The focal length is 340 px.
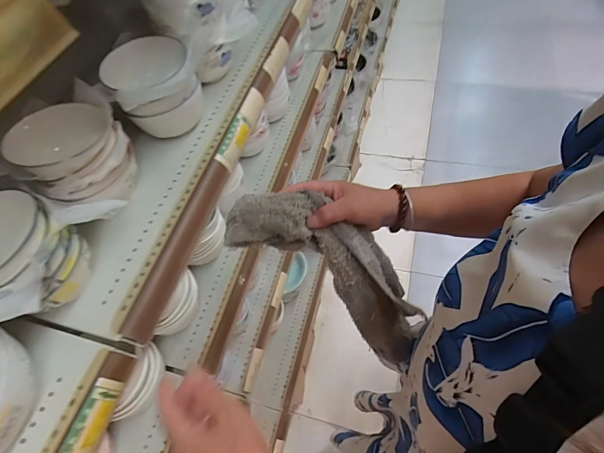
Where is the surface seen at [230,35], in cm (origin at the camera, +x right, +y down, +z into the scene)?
(-13.0, -34.6, 62.4)

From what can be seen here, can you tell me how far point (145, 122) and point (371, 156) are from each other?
137.3 cm

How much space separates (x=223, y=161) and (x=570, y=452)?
50.4 centimetres

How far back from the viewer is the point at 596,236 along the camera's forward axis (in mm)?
210

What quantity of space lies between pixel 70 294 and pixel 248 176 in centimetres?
47.6

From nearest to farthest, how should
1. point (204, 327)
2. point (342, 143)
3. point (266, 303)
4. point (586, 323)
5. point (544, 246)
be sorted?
point (586, 323)
point (544, 246)
point (204, 327)
point (266, 303)
point (342, 143)

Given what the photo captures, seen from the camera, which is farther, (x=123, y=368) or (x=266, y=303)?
(x=266, y=303)

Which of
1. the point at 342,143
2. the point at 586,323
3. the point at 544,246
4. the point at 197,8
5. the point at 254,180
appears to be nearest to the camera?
the point at 586,323

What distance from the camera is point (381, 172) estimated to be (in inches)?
64.75

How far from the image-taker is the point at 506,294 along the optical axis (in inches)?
9.27

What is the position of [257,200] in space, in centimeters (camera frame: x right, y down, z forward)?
(-5.1, -3.0, 39.7)

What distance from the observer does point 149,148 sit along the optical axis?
0.55m

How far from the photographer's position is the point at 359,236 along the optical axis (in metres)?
0.42

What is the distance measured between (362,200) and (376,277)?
9.6 centimetres

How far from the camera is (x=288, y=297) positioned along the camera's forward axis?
1129mm

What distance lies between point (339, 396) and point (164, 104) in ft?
3.54

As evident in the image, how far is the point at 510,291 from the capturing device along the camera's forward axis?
23.2cm

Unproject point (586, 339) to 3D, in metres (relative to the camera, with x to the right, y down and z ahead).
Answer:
(0.144, 0.057, 0.175)

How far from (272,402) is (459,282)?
91.0cm

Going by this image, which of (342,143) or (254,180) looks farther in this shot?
(342,143)

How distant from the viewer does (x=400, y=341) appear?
1.499ft

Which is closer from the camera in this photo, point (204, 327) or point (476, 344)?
point (476, 344)

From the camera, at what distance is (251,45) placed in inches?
25.63
